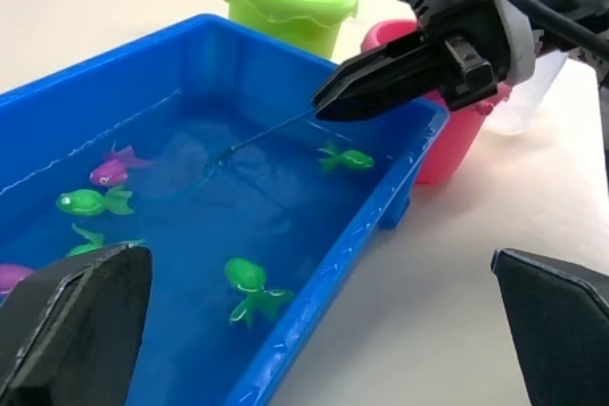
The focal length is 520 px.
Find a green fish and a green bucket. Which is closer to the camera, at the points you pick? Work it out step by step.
Green fish: pixel (85, 201), depth ≈ 26.6 cm
Green bucket: pixel (293, 0), depth ≈ 36.0 cm
Depths: 26.6 < 36.0
Closer: green fish
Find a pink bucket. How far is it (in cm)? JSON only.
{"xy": [450, 147], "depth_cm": 33.3}
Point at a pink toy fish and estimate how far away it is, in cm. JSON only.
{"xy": [112, 174], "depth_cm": 28.8}
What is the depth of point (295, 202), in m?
0.305
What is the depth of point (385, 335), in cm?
25.4
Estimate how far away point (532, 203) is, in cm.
38.7
